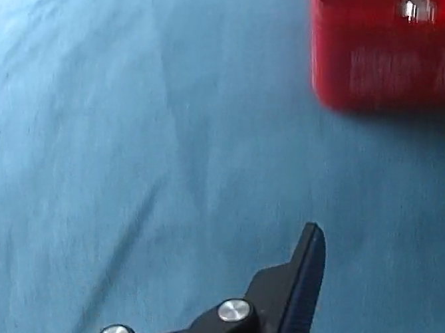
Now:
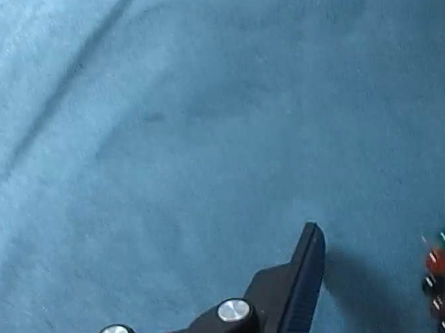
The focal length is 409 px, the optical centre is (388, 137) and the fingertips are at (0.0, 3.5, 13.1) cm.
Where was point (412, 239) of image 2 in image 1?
out of view
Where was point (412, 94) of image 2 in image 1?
[411, 320]
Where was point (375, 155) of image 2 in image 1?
out of view
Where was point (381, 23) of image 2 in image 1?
[380, 254]
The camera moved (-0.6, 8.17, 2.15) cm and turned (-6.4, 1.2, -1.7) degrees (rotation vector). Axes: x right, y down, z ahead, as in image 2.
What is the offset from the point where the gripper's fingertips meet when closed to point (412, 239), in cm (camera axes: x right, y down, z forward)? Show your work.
In image 1: out of view, so can't triangulate
Estimated depth ≈ 13.6 cm
Right of the camera = (x - centre x) × depth / focal length = (412 - 388) × 13.6 / 409 = 0.8 cm
Down from the camera = (y - centre y) × depth / focal length = (239 - 137) × 13.6 / 409 = 3.4 cm
From the fingertips = (right, down, depth) - fingertips = (0.8, 3.4, 13.6) - (0.0, 3.5, 13.1) = (0.8, -0.1, 0.5) cm
Between the fingers? maybe
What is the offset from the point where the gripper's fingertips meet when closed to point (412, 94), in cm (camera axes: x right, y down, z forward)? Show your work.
In image 1: (411, 320)
Lens distortion: too large to triangulate
Estimated depth ≈ 16.0 cm
Right of the camera = (x - centre x) × depth / focal length = (412 - 388) × 16.0 / 409 = 0.9 cm
Down from the camera = (y - centre y) × depth / focal length = (94 - 137) × 16.0 / 409 = -1.7 cm
From the fingertips = (right, down, depth) - fingertips = (0.9, -1.7, 16.0) - (0.0, 3.5, 13.1) = (0.9, -5.2, 2.9) cm
Between the fingers? no
